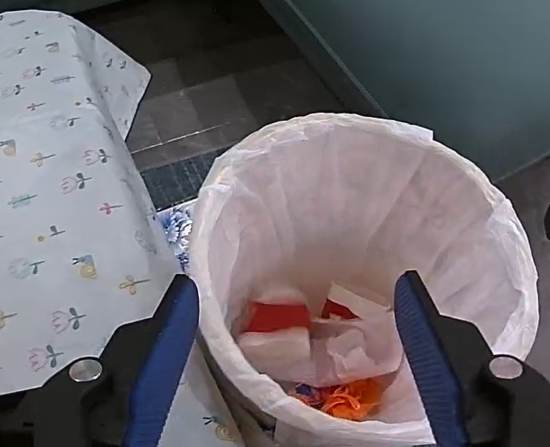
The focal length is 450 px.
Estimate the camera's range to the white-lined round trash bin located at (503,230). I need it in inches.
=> The depth is 12.4 in.
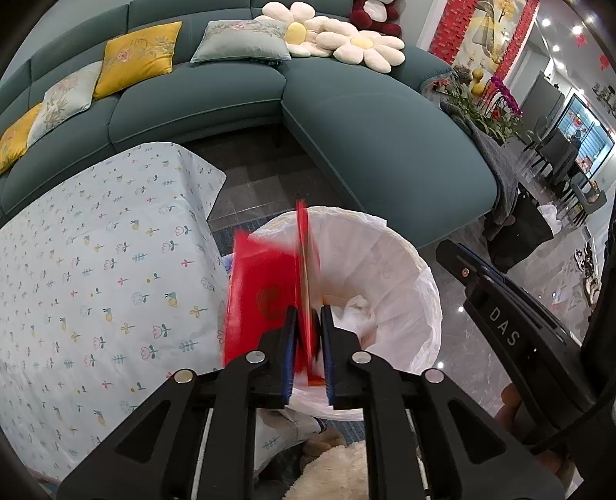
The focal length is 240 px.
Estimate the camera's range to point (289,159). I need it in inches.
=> The depth is 40.7 in.
